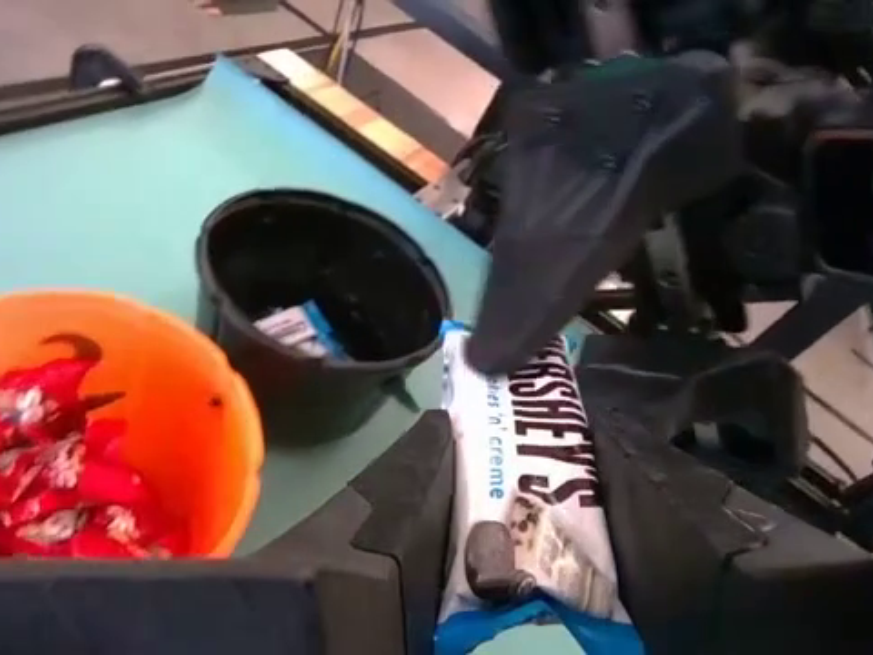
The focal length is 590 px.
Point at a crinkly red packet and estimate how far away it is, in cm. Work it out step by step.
Pixel: (24, 408)
Edges: (22, 370), (34, 441)
Apparent size = √((34 - 22)² + (441 - 370)²) = 72 px
Real size ≈ 3.9 cm
Depth = focal length · real size / apparent size = 590 · 3.9 / 72 = 32.0 cm
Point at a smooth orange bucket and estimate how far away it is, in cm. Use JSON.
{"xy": [195, 448], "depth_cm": 33.8}
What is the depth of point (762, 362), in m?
0.184
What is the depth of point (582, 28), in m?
0.147
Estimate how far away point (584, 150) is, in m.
0.137
